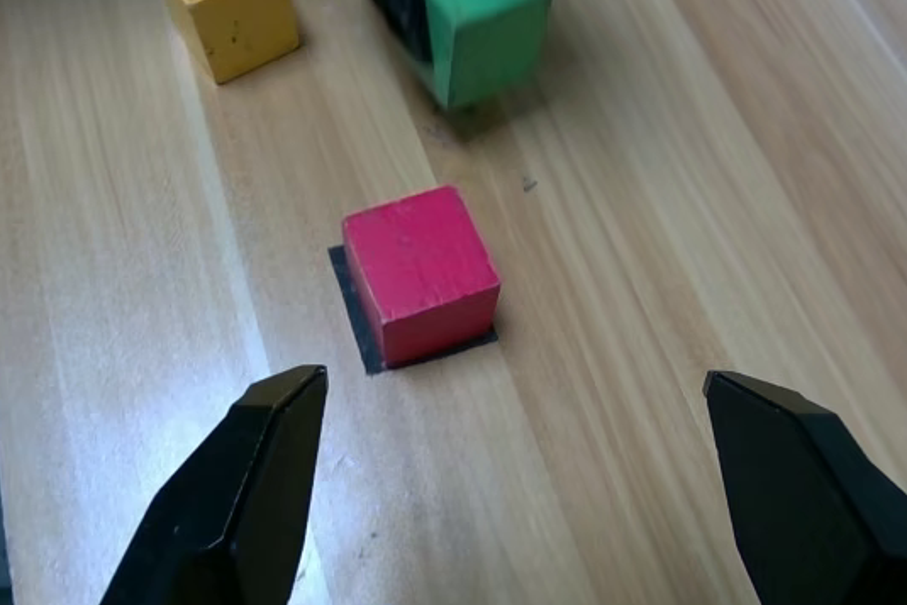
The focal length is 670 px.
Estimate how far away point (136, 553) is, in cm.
7.7
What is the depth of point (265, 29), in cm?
27.3
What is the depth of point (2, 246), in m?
0.245
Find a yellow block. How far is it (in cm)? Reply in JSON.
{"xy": [229, 4], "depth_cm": 25.5}
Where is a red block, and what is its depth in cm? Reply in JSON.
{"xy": [426, 278], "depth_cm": 21.3}
